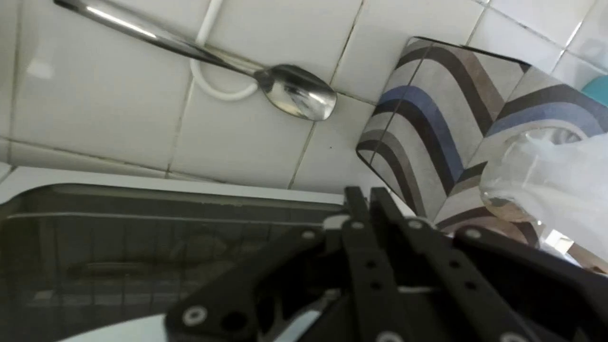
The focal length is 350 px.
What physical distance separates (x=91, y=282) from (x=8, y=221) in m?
0.080

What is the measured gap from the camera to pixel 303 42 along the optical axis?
0.929ft

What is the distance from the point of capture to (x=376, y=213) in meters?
0.155

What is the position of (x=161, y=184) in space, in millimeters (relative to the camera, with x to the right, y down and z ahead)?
(-114, 10, 277)

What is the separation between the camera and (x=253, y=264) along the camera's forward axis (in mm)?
104

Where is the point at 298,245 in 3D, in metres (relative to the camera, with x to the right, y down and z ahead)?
(-0.002, 0.024, 0.114)

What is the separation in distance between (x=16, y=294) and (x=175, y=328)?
0.787ft

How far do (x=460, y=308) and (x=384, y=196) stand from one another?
76mm

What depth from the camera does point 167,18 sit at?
9.91 inches

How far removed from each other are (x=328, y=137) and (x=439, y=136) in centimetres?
11.2

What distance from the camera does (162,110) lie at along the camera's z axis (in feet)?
0.920

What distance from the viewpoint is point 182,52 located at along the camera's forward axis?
258 mm

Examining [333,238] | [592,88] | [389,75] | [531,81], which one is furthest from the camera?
[592,88]

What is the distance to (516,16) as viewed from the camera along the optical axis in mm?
319

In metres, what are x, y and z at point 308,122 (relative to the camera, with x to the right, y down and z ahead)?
(0.002, -0.045, 0.316)

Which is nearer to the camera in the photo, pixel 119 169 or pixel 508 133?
pixel 508 133

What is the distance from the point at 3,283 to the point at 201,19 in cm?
22.0

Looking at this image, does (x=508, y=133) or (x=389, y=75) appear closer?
(x=508, y=133)

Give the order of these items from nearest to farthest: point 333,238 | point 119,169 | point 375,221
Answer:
point 333,238 → point 375,221 → point 119,169

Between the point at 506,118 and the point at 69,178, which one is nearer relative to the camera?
the point at 506,118

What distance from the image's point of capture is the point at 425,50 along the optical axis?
0.910ft

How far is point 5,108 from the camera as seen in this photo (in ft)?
0.831

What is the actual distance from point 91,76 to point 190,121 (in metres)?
0.076
